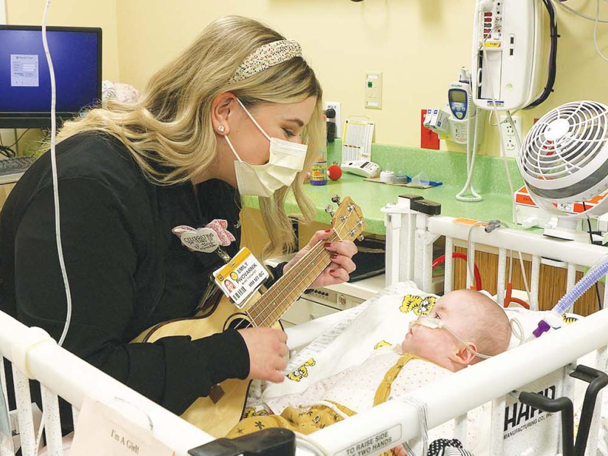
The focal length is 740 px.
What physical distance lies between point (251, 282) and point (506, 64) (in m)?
1.28

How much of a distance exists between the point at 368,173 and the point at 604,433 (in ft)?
5.39

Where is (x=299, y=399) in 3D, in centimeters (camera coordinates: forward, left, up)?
(140, 1, -32)

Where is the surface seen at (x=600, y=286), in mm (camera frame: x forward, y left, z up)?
(1854, -738, -146)

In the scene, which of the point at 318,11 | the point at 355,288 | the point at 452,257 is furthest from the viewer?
the point at 318,11

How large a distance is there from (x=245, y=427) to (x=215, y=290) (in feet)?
1.04

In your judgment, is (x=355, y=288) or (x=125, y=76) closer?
(x=355, y=288)

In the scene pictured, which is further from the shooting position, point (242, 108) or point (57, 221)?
point (242, 108)

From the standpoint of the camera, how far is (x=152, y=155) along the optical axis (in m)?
1.33

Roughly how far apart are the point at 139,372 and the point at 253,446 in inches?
22.7

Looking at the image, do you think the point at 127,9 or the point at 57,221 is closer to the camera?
the point at 57,221

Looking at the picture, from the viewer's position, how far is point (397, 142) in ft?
9.05

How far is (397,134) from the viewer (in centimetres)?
275

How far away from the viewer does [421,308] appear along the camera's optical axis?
1641mm

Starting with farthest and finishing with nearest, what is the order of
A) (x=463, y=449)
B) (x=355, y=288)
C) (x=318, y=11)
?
1. (x=318, y=11)
2. (x=355, y=288)
3. (x=463, y=449)

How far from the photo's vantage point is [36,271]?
3.72ft

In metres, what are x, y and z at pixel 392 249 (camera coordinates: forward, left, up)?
(1.76, -0.21, -0.05)

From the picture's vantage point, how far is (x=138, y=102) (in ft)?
4.82

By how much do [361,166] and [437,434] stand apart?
1704 millimetres

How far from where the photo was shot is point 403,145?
2732 millimetres

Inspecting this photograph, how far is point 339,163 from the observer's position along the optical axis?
2963 mm

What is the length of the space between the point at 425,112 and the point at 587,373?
1704mm

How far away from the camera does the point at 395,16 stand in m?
2.66
